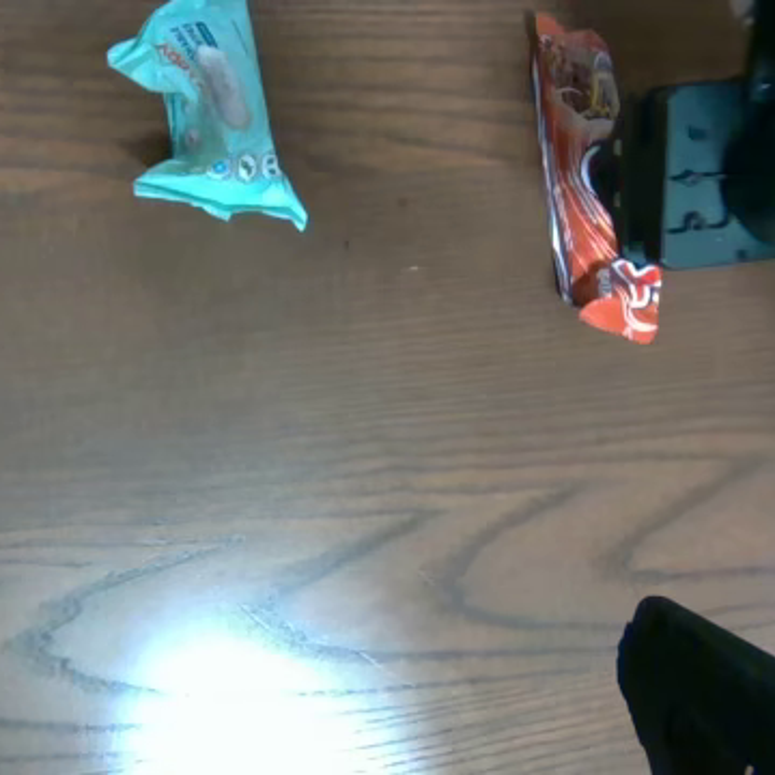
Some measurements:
Straight-line distance, gripper fingertips to the teal packet located at x=190, y=52? No need to be exact. Tell me briefly.
Answer: The gap is 29 centimeters.
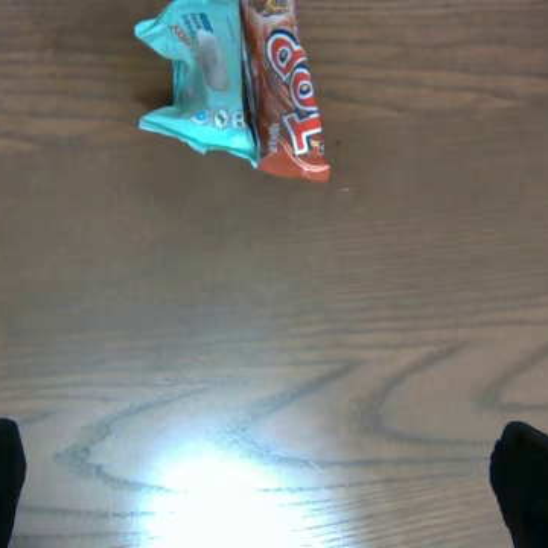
Straight-line distance, gripper fingertips to the teal packet located at x=192, y=35? No need to be exact. Tell me briefly.
Answer: The gap is 29 centimeters.
